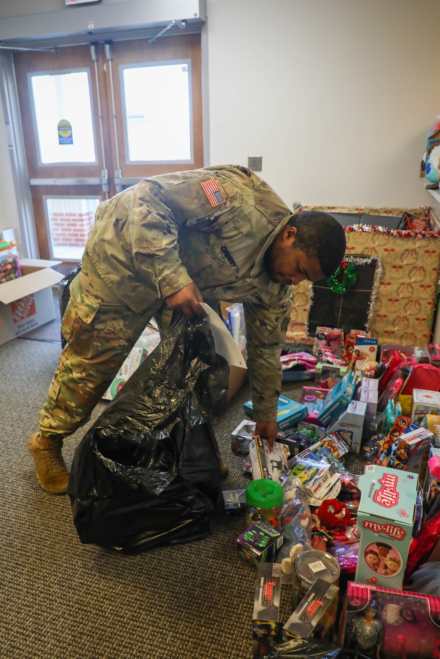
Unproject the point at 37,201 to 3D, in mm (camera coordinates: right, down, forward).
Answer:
(-1558, -1096, 3867)

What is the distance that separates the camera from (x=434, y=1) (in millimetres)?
2516

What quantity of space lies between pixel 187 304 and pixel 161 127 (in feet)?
8.75

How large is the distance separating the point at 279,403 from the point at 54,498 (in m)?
0.95

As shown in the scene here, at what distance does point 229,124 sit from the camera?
309 centimetres

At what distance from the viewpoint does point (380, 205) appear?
2.94 meters

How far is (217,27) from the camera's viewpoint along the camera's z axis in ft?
9.54

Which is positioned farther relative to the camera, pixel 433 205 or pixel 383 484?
pixel 433 205

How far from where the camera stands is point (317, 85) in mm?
2840

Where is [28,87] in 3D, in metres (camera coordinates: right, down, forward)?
(-1.51, -1.92, 3.58)

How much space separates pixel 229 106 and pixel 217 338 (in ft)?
7.53

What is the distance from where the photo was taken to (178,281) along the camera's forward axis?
1111mm

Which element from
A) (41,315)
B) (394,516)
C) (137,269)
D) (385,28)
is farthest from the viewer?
(41,315)

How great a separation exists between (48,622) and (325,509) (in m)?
0.80

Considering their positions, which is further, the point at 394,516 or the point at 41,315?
the point at 41,315

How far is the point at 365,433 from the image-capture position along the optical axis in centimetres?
186

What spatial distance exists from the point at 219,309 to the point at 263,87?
2.04m

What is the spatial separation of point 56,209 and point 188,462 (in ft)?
10.5

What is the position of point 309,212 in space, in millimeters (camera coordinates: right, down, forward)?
(241, -314, 1216)

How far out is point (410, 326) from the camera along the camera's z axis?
8.76ft

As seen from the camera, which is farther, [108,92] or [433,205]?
[108,92]

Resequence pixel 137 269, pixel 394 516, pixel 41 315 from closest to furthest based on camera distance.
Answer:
pixel 394 516 → pixel 137 269 → pixel 41 315

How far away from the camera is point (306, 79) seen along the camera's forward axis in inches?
112
